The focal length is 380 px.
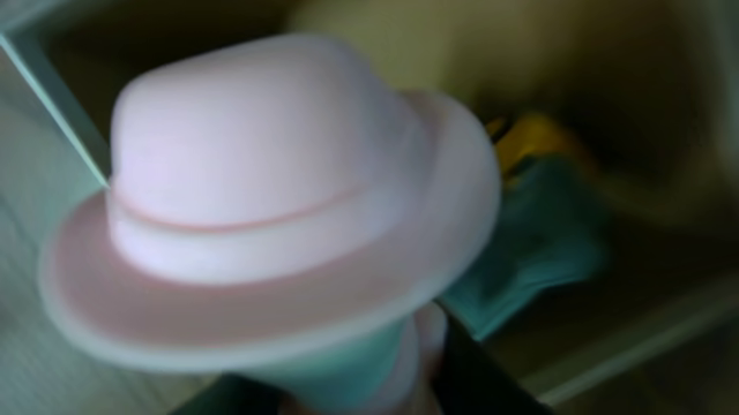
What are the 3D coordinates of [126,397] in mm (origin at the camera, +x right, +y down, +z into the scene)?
(-153, 122, 236)

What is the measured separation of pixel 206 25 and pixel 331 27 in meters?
0.062

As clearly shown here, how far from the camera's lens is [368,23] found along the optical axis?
0.629 ft

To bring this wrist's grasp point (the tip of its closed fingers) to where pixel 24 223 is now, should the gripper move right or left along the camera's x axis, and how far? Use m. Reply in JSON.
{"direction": "left", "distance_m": 0.187}

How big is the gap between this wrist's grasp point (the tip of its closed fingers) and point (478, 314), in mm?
74

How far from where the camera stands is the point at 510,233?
14.4cm

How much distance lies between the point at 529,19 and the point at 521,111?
4.7 cm

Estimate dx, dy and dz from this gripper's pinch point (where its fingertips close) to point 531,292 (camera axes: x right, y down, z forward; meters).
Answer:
(0.066, 0.000, 0.055)

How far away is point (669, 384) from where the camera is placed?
9.94 inches

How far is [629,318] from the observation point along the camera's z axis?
5.38 inches

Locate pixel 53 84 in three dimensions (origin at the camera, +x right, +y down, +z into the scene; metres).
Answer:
(-0.099, -0.038, 0.117)

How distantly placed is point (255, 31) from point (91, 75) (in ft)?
0.258

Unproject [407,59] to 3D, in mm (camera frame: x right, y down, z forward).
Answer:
(22, -77, 197)

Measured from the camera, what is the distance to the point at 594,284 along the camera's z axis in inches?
6.17

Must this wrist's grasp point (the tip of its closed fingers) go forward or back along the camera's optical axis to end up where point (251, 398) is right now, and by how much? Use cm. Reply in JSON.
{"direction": "back", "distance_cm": 3.3}

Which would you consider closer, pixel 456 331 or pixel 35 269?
pixel 456 331

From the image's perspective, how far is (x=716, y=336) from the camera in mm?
246

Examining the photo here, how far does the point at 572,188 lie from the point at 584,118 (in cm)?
8.7

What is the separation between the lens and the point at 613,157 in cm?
20.9

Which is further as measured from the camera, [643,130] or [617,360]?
[643,130]

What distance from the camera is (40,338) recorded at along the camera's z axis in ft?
0.728

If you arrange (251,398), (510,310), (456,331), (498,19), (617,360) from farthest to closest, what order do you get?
(498,19) > (510,310) > (617,360) > (456,331) > (251,398)

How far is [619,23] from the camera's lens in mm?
196

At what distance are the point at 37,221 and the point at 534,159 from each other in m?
0.254

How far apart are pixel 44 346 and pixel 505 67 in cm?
31.3

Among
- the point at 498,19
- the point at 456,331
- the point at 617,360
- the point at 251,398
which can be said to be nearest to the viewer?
the point at 251,398

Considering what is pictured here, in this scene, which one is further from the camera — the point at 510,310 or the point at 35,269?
the point at 35,269
